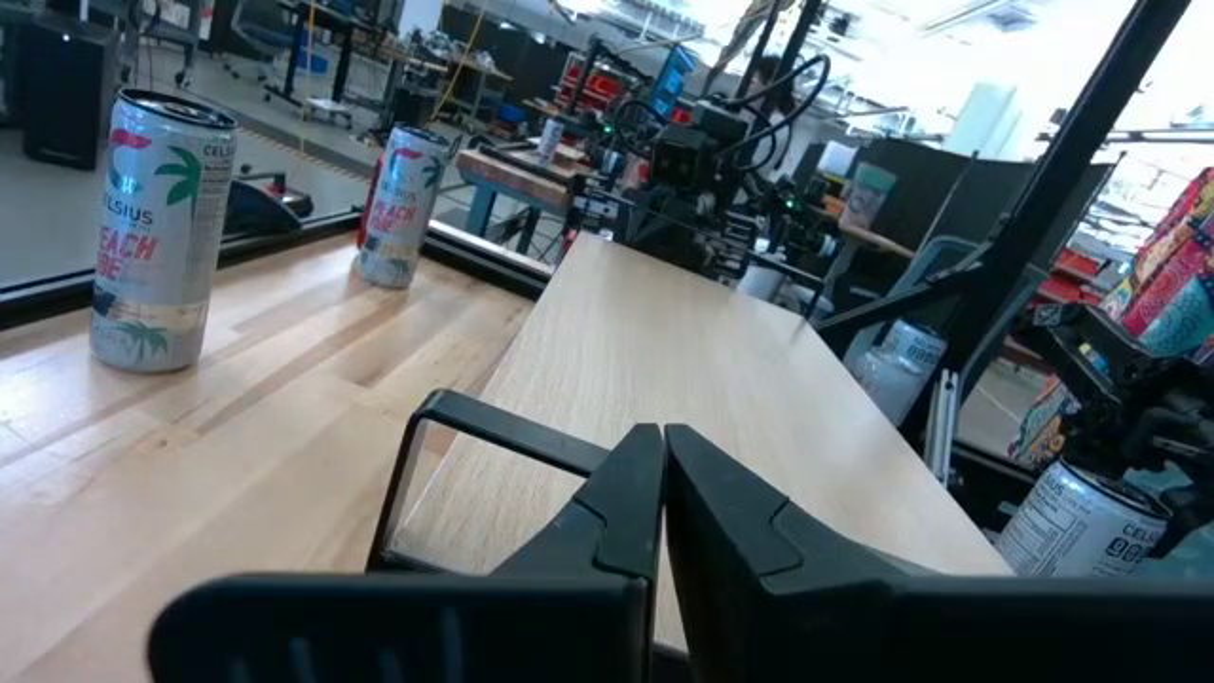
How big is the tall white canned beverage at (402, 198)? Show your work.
True size: about 15.3 cm
Endpoints: (378, 282), (422, 131)
Size in the image = sqrt((422 - 378)^2 + (282 - 131)^2) = 157 px
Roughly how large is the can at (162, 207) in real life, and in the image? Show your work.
True size: about 16.0 cm
Endpoints: (139, 371), (179, 97)
Size in the image = sqrt((179 - 139)^2 + (371 - 97)^2) = 277 px
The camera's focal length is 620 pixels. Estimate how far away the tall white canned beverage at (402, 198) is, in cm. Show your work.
Depth = focal length * true size / size in the image = 620 * 15.3 / 157 = 60.4 cm
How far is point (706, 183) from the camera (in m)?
0.564
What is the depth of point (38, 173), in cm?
248.0
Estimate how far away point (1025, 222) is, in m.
0.671
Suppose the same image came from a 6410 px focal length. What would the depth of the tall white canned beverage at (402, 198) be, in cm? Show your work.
Depth = focal length * true size / size in the image = 6410 * 15.3 / 157 = 624.7 cm
